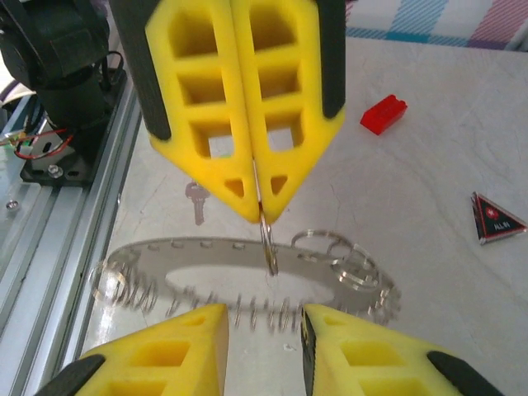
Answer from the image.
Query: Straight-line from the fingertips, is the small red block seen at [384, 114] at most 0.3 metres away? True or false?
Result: False
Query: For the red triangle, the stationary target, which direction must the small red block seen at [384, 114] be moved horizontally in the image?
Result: Right
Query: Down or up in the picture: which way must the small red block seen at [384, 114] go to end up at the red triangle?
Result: Down
